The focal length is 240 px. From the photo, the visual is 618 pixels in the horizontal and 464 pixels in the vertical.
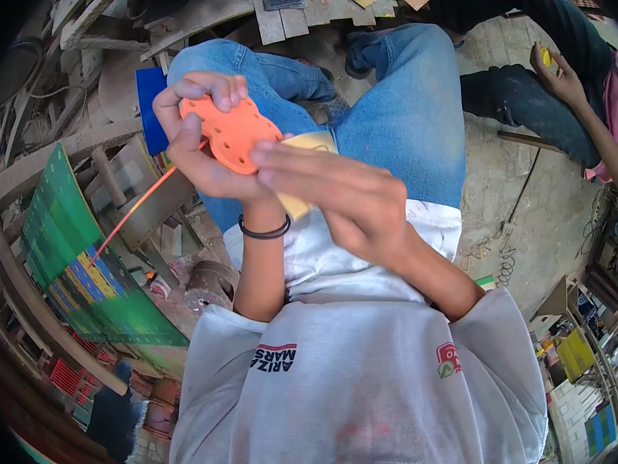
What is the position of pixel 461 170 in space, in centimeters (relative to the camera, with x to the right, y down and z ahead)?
(21.4, -8.9, 28.0)

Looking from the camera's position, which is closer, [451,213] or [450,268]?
[450,268]

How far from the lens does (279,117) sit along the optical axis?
252 millimetres

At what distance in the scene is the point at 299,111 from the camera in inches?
10.83

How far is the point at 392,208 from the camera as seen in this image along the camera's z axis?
0.144 m

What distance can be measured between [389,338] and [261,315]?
0.149 metres

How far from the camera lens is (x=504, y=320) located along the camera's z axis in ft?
0.650

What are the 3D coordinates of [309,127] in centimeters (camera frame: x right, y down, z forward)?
(0.0, -12.7, 27.0)

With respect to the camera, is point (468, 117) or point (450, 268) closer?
point (450, 268)

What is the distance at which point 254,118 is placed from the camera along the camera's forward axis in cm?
16.7

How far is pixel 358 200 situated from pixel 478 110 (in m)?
0.458

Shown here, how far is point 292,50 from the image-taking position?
621mm

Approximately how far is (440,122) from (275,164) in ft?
0.789

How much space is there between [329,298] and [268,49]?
2.615 feet

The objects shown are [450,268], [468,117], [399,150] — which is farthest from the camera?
[468,117]

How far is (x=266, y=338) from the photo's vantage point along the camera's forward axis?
233 millimetres

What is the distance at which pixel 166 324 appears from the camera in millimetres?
317

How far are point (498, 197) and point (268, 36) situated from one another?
3.670 feet

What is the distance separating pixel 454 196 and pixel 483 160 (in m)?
0.758

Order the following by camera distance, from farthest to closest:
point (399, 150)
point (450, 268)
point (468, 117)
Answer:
point (468, 117), point (399, 150), point (450, 268)

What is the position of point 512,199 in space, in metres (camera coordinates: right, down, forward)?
(0.989, -0.170, 0.841)

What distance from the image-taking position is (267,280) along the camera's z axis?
24.5 cm
